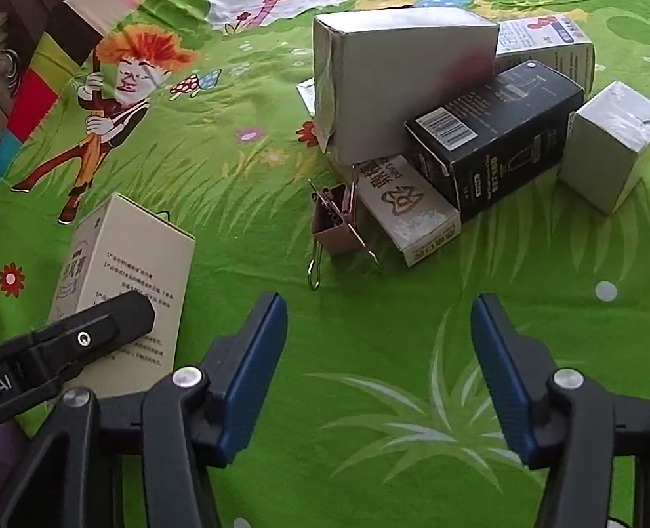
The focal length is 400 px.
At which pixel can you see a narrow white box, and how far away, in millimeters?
[408, 204], 177 millimeters

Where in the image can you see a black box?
[494,133]

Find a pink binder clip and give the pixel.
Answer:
[334,221]

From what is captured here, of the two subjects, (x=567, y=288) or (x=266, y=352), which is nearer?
(x=266, y=352)

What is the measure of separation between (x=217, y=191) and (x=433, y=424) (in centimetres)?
18.8

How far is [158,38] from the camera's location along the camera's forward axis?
40.6 cm

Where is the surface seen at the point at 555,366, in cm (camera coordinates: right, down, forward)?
(5.1, 2.6, 8.0)

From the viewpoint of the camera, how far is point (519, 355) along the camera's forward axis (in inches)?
3.35

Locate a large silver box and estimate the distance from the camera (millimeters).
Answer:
(400, 81), 164 millimeters

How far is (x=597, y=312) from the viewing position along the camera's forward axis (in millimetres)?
137

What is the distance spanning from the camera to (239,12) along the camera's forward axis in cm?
43.3

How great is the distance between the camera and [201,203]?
0.819 ft

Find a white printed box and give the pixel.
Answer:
(555, 44)

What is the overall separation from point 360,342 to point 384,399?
0.027 metres

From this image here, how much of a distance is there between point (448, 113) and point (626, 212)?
100 mm

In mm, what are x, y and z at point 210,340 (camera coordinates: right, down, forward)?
(-57, 39, 193)

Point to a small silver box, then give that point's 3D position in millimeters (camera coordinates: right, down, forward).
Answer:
[612, 143], at (114, -44, 125)

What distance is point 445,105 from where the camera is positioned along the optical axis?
17.0 centimetres

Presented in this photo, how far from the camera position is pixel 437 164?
0.157 m

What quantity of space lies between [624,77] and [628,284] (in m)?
0.160

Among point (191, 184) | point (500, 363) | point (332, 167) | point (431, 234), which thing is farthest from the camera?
point (191, 184)

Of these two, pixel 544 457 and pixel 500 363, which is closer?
pixel 544 457

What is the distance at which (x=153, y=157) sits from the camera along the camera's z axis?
12.02 inches
